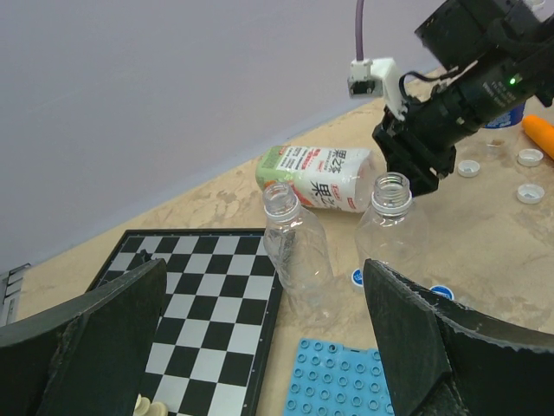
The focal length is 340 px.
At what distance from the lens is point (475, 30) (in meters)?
0.291

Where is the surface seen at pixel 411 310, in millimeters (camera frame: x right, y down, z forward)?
(37, 28, 95)

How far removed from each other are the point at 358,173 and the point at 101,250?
476 mm

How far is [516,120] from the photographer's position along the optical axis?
0.486 meters

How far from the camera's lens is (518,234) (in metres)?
0.435

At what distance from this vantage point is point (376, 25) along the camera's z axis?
27.51 inches

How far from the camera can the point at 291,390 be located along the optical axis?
346 millimetres

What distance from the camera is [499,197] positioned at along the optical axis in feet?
1.589

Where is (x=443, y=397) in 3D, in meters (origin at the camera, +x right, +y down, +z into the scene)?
(0.037, 0.043, 0.077)

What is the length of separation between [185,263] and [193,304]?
79 mm

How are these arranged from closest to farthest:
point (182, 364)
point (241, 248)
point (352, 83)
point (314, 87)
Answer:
point (352, 83) < point (182, 364) < point (241, 248) < point (314, 87)

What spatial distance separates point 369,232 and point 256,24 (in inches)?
18.93

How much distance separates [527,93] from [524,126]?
1.059 feet

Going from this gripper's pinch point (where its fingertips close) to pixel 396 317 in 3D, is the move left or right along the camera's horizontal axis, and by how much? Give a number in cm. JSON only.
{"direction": "right", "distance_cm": 4.5}

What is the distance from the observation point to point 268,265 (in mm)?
470

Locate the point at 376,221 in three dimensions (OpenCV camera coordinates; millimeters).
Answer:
(78, 9, 277)

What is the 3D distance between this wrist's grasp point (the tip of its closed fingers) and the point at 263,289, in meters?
0.306

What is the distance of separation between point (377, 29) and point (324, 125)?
0.746 feet

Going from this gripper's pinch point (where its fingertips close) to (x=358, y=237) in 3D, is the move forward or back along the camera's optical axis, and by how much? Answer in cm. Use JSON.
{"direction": "forward", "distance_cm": 15.3}

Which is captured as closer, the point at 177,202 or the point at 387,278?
the point at 387,278

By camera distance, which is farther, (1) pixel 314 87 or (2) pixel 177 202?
(1) pixel 314 87

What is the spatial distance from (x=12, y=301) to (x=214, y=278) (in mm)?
401

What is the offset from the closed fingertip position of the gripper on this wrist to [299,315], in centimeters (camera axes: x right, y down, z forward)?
(2.8, 9.9, 24.9)

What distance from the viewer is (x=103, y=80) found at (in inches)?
21.28

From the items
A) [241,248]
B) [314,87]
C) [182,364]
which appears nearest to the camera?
[182,364]

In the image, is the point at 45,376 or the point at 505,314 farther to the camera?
the point at 505,314

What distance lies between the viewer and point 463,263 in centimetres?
42.5
